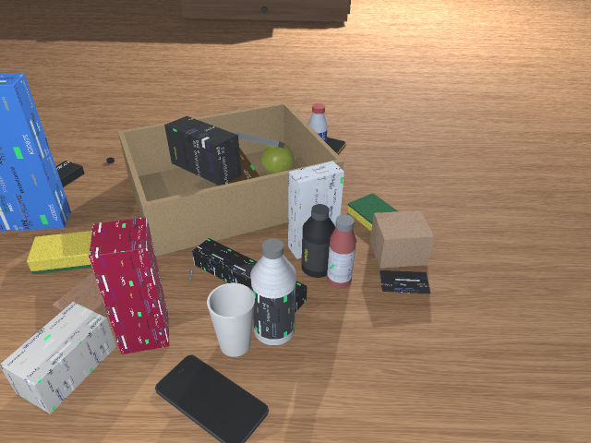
- depth of the surface at (317, 231): 83 cm
- the sponge near (60, 252) depth: 88 cm
- the bottle near (342, 253)-to-surface at (490, 56) depth gap: 100 cm
